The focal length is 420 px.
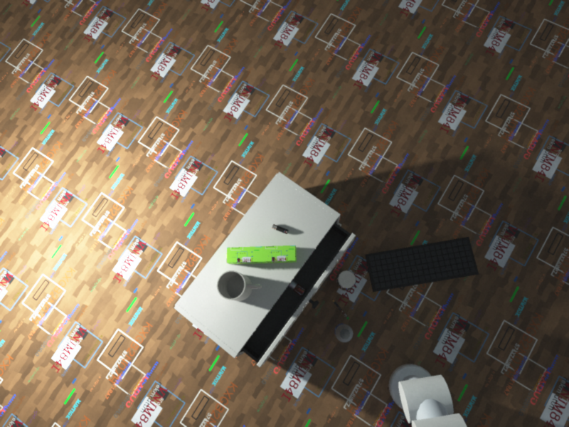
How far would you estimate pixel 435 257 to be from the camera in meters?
1.437

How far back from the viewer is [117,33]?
5.840 feet

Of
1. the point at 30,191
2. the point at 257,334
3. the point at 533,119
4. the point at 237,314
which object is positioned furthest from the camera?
the point at 30,191

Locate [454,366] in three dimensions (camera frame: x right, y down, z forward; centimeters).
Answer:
(55.3, 49.8, 136.9)

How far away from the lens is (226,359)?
1.438m

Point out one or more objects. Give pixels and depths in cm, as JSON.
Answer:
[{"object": "jar", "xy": [346, 280], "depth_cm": 135.4}, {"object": "battery", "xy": [296, 287], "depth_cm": 132.1}, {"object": "keyboard", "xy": [421, 264], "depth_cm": 143.9}, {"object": "bottle", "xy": [343, 332], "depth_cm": 126.3}]

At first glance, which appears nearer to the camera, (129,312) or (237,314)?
(237,314)

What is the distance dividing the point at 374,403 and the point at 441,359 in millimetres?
261

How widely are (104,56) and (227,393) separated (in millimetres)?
1421

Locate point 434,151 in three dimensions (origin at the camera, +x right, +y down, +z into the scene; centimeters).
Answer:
(54.9, -22.5, 154.0)

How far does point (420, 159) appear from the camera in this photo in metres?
1.538

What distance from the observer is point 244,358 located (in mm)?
1434

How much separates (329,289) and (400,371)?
341 mm

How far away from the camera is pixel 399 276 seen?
1.434m

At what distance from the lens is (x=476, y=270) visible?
1.418 m

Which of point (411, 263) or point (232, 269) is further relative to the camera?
point (411, 263)

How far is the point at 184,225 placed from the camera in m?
1.561

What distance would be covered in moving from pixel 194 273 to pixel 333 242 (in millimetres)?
521
